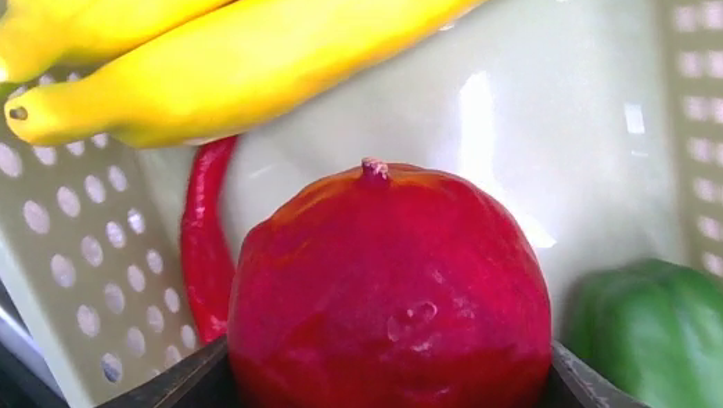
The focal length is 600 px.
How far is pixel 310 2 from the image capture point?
17.9 cm

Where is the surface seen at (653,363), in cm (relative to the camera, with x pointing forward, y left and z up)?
(17.9, -9.3, -5.1)

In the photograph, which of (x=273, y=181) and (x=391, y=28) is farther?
(x=273, y=181)

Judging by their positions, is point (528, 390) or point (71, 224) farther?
point (71, 224)

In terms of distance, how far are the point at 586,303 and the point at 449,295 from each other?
132 millimetres

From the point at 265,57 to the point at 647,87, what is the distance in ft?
0.455

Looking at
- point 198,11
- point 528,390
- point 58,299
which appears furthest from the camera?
point 198,11

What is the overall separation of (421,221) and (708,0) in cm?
13.0

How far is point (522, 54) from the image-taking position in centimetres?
21.4

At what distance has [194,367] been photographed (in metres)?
0.119

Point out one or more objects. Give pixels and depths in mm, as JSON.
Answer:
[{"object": "round dark red fruit", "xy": [391, 318], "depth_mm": 102}, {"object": "green pepper", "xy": [675, 353], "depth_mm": 179}, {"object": "red chilli", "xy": [204, 241], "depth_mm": 210}]

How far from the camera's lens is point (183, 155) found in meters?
0.221

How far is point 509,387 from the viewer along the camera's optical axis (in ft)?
0.354

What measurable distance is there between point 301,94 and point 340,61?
0.051ft

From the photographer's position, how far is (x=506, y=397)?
10.8 cm

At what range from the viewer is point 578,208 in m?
0.226

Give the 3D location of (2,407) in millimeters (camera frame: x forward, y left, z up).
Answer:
(240, 139, -79)

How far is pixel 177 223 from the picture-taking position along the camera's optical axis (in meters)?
0.224
